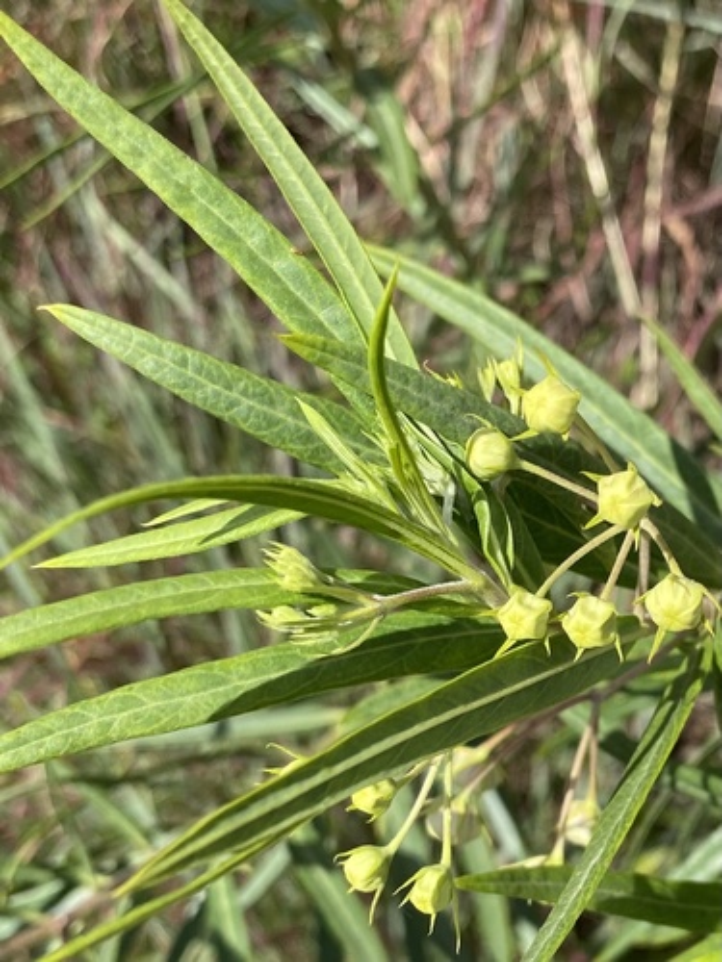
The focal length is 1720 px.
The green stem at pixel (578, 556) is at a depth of 0.193 m.
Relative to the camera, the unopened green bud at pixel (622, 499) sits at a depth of 0.190 m.
